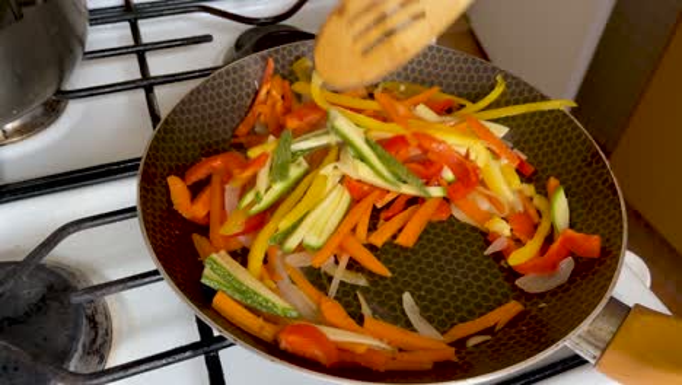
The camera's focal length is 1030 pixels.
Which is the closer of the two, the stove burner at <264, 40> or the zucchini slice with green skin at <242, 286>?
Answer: The zucchini slice with green skin.
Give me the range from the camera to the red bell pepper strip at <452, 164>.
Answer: 65.2 centimetres.
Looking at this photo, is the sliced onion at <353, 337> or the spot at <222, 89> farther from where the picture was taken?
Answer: The spot at <222, 89>.
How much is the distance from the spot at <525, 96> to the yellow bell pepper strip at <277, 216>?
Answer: 19.1 centimetres.
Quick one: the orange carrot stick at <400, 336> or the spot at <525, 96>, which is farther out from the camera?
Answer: The spot at <525, 96>.
